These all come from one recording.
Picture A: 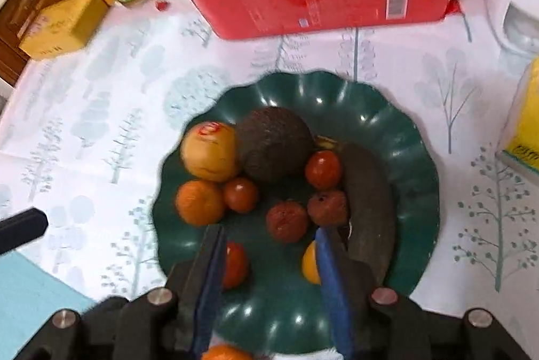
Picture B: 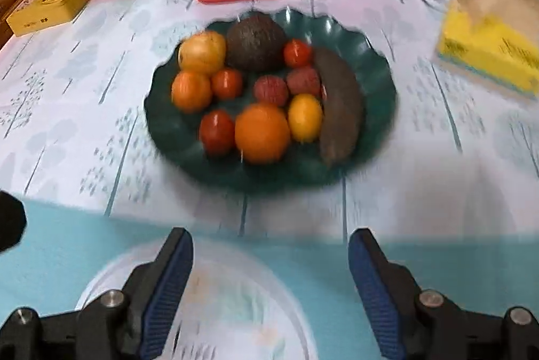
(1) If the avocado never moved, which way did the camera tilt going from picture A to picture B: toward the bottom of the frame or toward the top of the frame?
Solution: Toward the bottom of the frame
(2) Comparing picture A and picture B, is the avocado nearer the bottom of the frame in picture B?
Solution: No
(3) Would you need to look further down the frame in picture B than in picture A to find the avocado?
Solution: No
